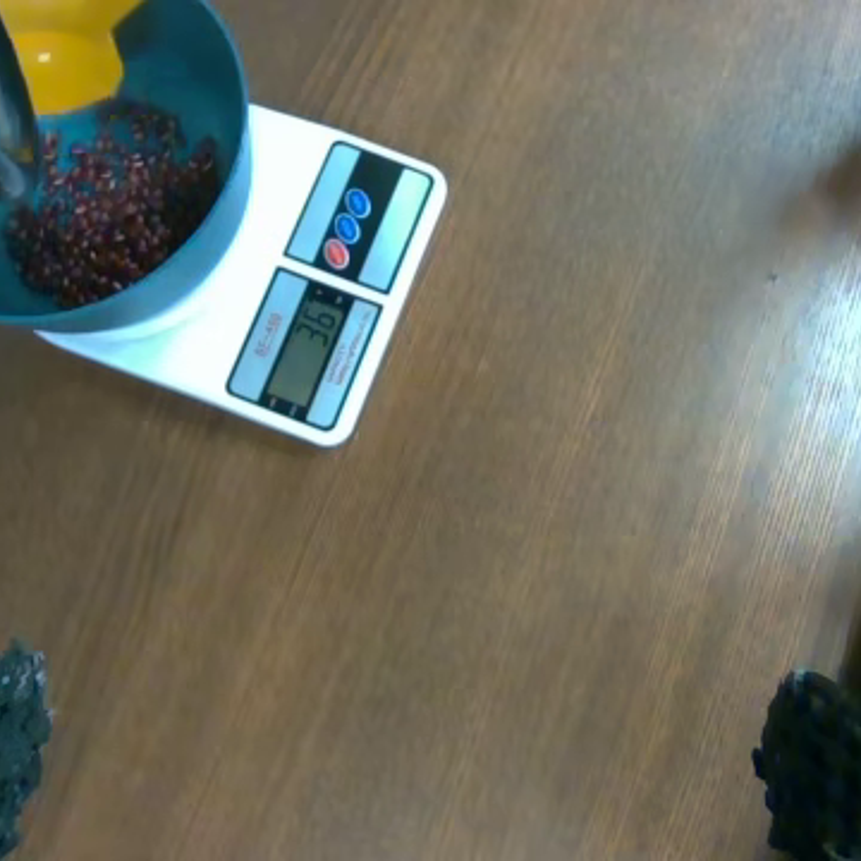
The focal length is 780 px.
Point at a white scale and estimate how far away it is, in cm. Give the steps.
Position in the image: (269, 345)
Edges: (194, 396), (299, 121)
Span in pixels = sqrt((299 - 194)^2 + (396 - 121)^2) = 294 px
True span: about 15.1 cm
Distance = focal length * true span / span in pixels = 780 * 15.1 / 294 = 40.1 cm
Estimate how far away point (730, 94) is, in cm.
41.0
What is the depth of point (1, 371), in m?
0.40
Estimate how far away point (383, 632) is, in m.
0.36
